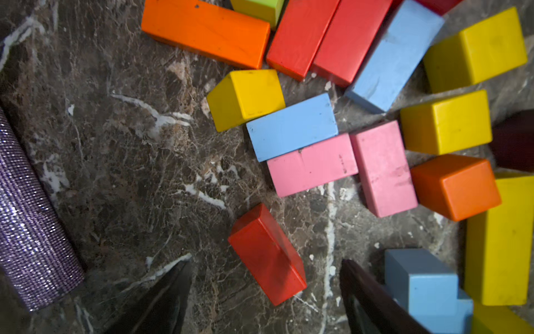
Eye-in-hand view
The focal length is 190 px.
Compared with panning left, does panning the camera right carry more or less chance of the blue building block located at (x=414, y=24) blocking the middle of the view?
More.
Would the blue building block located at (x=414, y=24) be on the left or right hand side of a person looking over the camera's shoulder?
Right.
